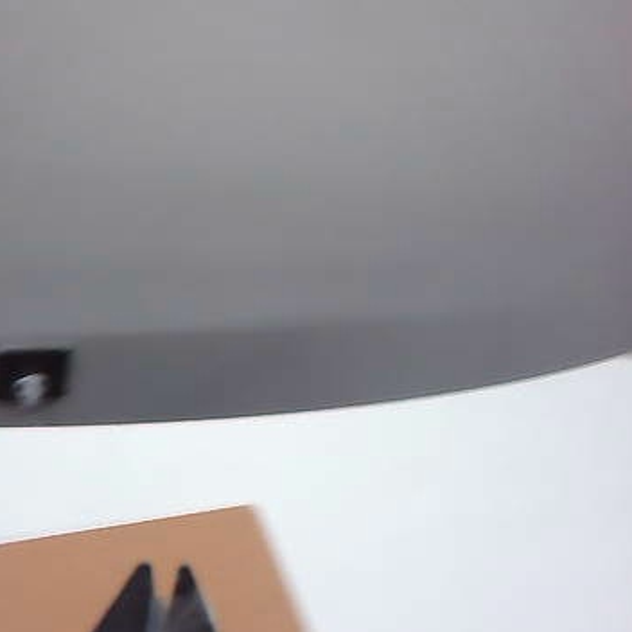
Prompt: Camera frame question: should the TCP go up or down to point at the notebook at column 29, row 613?
Response: down

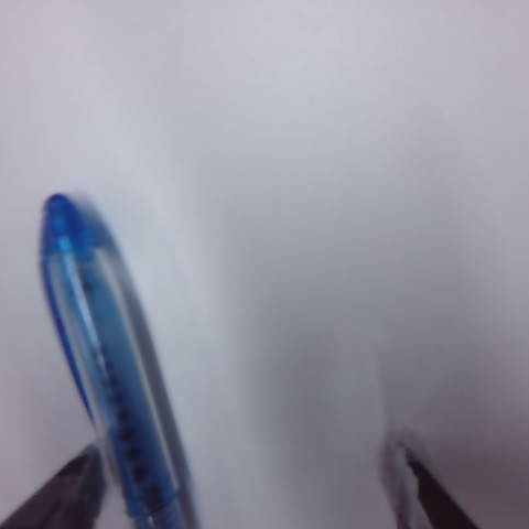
Prompt: Camera frame question: should the TCP go up or down to point at the pen?
Response: up

